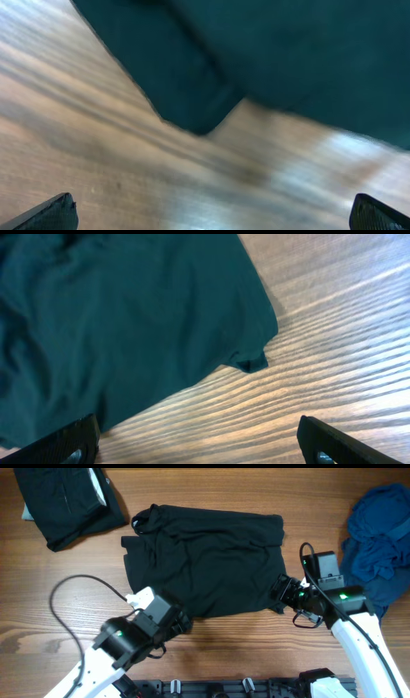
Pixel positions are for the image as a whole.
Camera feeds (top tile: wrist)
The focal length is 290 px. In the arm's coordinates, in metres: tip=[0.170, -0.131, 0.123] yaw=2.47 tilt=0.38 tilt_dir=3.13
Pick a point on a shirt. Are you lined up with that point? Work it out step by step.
Shirt: at (286, 37)
Spot straight below the gripper: (161, 112)
Offset right in the picture ≈ 0.106 m
Offset up in the picture ≈ 0.060 m
Picture right, in the arm's axes = (cos(yaw), sin(yaw)) = (cos(2.47), sin(2.47)) = (-0.783, 0.622)
Picture up, in the arm's axes = (-sin(yaw), cos(yaw)) = (-0.622, -0.783)
Move = offset right · picture right + offset up · picture up = 0.106 · (-0.783, 0.622) + 0.060 · (-0.622, -0.783) = (-0.120, 0.019) m
Target = tip + move = (0.170, -0.131) + (-0.120, 0.019) = (0.050, -0.112) m
Distance to move = √((-0.120)² + 0.019²) = 0.121 m
Lined up (within 0.02 m)? 0.121 ≥ 0.02, so no
